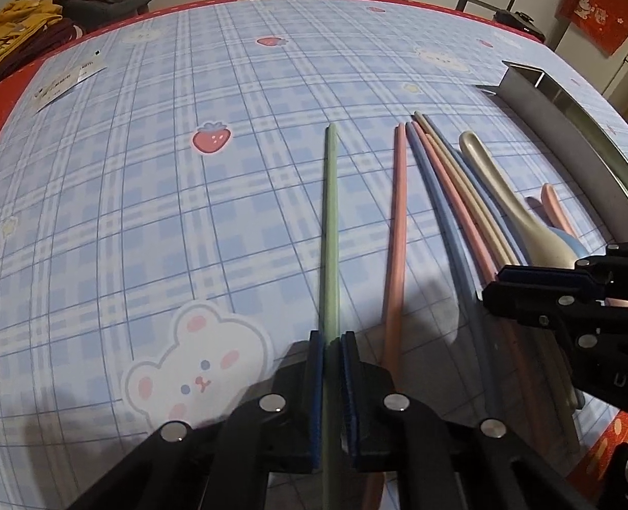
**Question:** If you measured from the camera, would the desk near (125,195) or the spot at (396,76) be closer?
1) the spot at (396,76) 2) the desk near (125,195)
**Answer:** 2

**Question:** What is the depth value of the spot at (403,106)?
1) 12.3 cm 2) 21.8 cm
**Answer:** 2

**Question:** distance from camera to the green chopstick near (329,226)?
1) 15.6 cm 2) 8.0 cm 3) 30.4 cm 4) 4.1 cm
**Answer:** 1

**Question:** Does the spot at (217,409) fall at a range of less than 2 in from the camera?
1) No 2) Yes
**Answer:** 1

